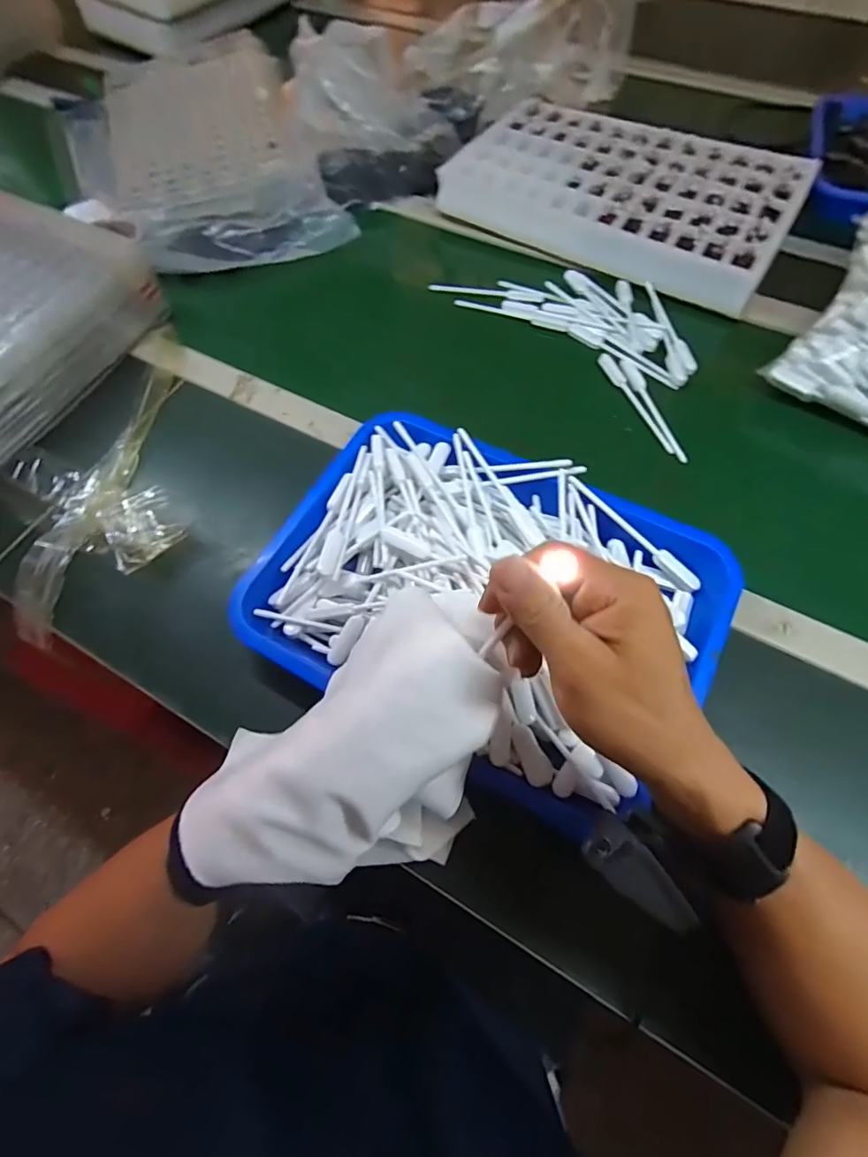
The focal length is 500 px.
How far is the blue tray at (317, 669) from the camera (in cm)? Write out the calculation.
Endpoints: (318, 478), (705, 702)
True size ≈ 37.7 cm
Apparent size = √((705 - 318)² + (702 - 478)²) = 447 px
Distance from the camera = focal length × true size / apparent size = 500 × 37.7 / 447 = 42.2 cm
